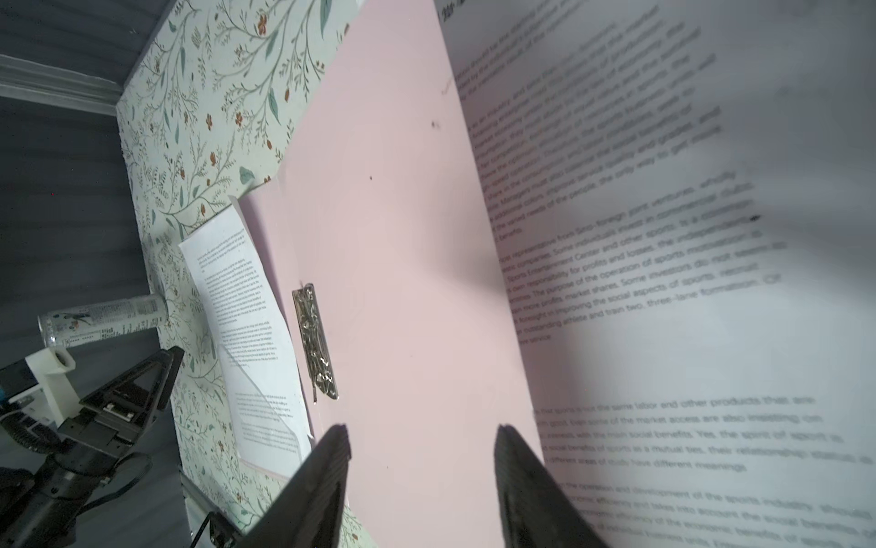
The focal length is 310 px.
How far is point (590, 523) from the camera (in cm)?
16.4
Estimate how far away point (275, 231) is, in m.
0.31
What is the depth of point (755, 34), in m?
0.11
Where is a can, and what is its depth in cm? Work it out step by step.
Pixel: (104, 318)
Edge pixels: (100, 303), (107, 338)
Size in pixels = √((107 - 100)² + (338 - 303)²) = 36 px
Physical size ≈ 5.5 cm
Distance from the camera = focal length × physical size / size in pixels = 310 × 5.5 / 36 = 47.4 cm
